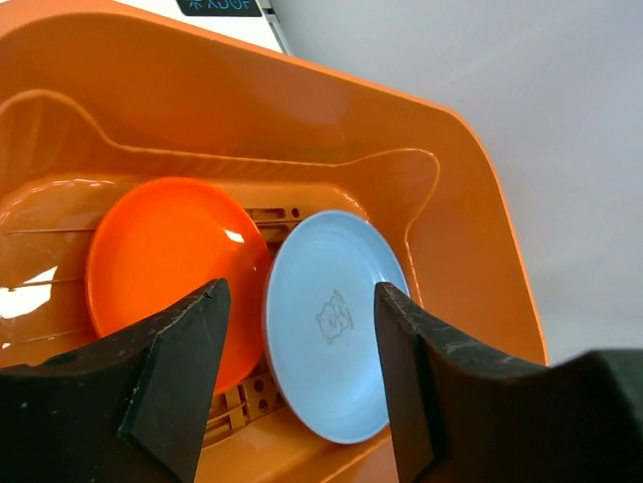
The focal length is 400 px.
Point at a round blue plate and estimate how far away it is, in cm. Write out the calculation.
Pixel: (332, 262)
Edge pixels: (315, 431), (349, 214)
Apparent span = √((349 - 315)² + (431 - 214)²) = 220 px
Actual span ≈ 18.9 cm
Depth = focal length · actual span / apparent span = 400 · 18.9 / 220 = 34.4 cm
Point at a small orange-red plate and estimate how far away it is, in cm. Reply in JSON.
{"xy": [175, 235], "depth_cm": 27.4}
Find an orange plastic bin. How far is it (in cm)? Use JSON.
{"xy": [122, 96], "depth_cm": 19.2}
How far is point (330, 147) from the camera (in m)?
0.332
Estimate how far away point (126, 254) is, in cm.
24.7
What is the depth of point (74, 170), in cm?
24.4
